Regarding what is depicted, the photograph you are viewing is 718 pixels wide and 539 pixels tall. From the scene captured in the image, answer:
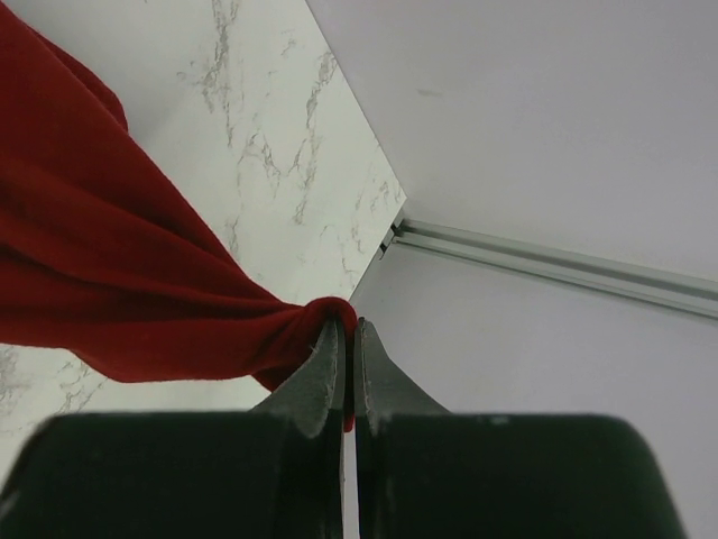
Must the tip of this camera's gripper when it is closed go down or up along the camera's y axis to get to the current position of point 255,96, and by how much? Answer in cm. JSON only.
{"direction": "up", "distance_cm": 15.2}

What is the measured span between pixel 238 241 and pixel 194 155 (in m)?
0.08

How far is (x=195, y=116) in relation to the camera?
0.29m

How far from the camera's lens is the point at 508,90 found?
12.66 inches

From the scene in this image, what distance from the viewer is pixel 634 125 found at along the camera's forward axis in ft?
0.97

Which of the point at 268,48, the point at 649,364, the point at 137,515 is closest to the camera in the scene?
the point at 137,515

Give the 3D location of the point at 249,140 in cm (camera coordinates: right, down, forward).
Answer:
(-8.2, -9.9, 33.4)

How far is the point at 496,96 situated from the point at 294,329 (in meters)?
0.27

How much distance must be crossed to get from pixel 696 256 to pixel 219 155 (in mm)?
400

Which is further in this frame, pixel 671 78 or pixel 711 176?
pixel 711 176

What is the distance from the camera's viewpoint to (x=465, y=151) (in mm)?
404

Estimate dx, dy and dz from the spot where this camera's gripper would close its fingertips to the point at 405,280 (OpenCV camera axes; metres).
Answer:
(0.063, -0.008, 0.403)

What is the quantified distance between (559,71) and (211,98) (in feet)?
0.77

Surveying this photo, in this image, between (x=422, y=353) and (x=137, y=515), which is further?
(x=422, y=353)

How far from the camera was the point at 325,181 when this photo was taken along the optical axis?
0.41 m

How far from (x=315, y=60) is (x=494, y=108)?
152mm

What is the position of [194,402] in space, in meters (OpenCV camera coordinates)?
(-0.131, 0.106, 0.352)

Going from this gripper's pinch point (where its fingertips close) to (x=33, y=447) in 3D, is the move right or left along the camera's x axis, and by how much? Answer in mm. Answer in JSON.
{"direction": "left", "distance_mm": 23}

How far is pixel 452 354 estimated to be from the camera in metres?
0.48

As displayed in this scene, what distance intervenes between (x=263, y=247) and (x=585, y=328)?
0.32 m

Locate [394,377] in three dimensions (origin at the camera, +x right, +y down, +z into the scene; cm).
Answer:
(0.8, 2.3, 9.5)

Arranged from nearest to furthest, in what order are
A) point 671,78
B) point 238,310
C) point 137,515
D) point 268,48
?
point 137,515 < point 238,310 < point 671,78 < point 268,48

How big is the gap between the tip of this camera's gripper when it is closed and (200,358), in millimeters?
55

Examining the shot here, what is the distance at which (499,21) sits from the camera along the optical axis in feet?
0.92

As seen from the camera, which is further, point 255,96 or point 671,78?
point 255,96

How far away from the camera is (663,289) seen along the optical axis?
0.41 metres

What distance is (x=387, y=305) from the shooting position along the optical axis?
543mm
